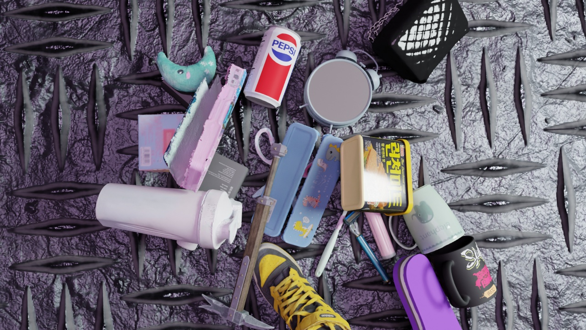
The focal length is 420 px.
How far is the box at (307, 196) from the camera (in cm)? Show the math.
Edges: (327, 133), (300, 246)
Physical size ≈ 20.7 cm
Apparent size = √((327 − 300)² + (246 − 133)²) = 116 px
Depth = focal length × physical size / apparent size = 420 × 20.7 / 116 = 74.9 cm
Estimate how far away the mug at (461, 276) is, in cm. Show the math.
Edges: (448, 244), (478, 305)
Physical size ≈ 11.7 cm
Apparent size = √((478 − 448)² + (305 − 244)²) = 68 px
Depth = focal length × physical size / apparent size = 420 × 11.7 / 68 = 72.3 cm
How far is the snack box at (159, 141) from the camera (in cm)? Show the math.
Edges: (160, 114), (160, 172)
Physical size ≈ 10.0 cm
Apparent size = 172 − 114 = 58 px
Depth = focal length × physical size / apparent size = 420 × 10.0 / 58 = 72.4 cm
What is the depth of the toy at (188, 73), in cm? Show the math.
Edges: (157, 65), (216, 65)
Physical size ≈ 10.7 cm
Apparent size = 216 − 157 = 59 px
Depth = focal length × physical size / apparent size = 420 × 10.7 / 59 = 76.2 cm
